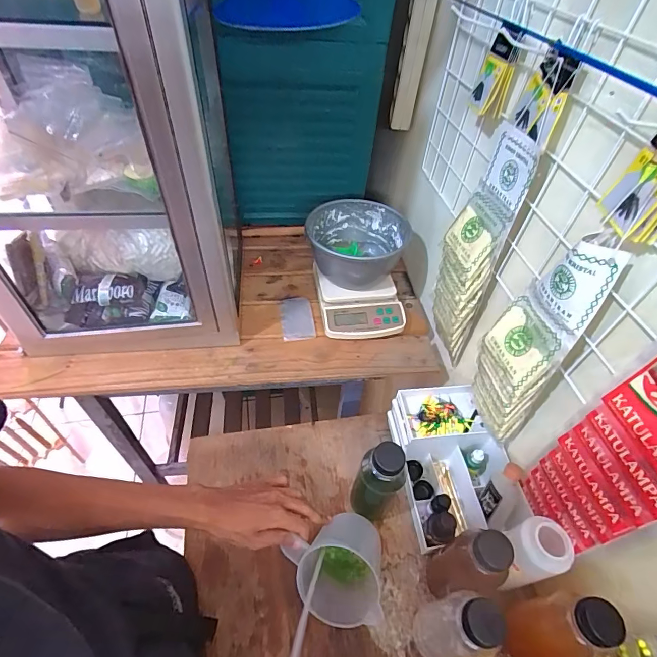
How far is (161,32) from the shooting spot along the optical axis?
391 millimetres

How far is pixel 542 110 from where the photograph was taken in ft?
1.418

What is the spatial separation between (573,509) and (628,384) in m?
0.187

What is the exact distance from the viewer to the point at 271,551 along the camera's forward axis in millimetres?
573

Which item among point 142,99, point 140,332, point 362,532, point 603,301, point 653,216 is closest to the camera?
point 653,216

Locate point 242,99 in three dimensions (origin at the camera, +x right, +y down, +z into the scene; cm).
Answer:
(-16.8, -45.1, 75.9)

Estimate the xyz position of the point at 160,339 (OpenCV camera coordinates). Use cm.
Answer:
(-29.4, 2.0, 67.3)

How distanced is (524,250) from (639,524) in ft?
1.102

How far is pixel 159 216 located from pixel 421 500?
0.585m

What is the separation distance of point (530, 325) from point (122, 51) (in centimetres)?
52.9

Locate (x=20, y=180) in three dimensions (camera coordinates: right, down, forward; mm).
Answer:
(-432, -208, 542)

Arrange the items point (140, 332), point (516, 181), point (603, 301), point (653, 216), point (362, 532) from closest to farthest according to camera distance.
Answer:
point (653, 216), point (603, 301), point (516, 181), point (362, 532), point (140, 332)

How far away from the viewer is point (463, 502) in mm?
635

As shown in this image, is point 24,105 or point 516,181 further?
point 24,105

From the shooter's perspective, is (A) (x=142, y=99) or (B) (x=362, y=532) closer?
(A) (x=142, y=99)

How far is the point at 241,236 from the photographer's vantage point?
0.899 m

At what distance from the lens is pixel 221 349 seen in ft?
2.318

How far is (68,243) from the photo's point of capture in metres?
0.680

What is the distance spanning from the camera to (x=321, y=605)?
0.493 metres

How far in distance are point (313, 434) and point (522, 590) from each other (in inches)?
14.89

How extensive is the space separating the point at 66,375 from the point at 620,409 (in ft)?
2.516

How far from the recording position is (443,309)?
0.662m

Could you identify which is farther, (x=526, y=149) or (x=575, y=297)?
(x=526, y=149)
